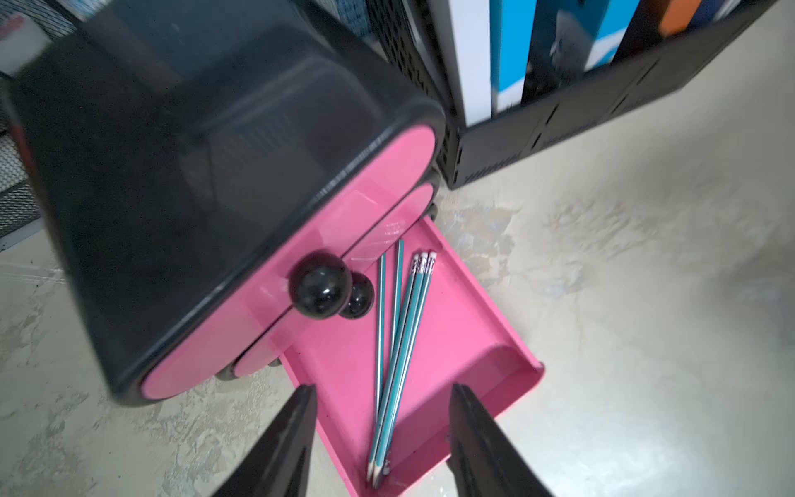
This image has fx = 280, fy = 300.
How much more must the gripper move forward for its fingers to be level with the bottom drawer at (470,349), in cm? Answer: approx. 12.1 cm
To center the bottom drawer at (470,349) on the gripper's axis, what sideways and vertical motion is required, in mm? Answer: right 75 mm, down 105 mm
